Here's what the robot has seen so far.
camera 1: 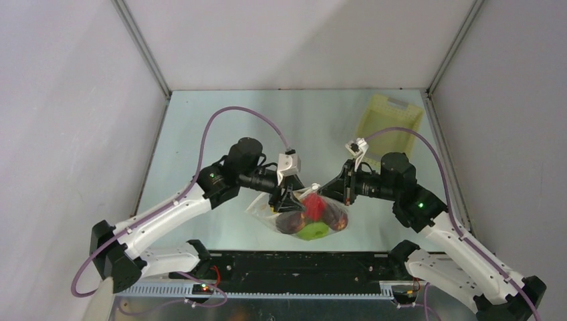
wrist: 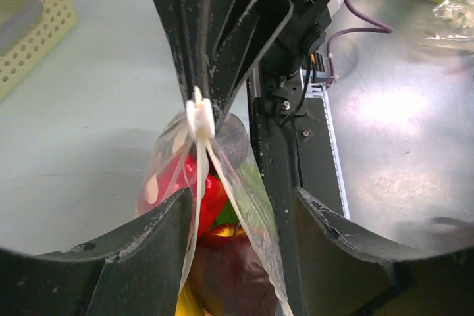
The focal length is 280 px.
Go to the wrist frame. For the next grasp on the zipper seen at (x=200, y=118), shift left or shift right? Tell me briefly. Left, that's it.
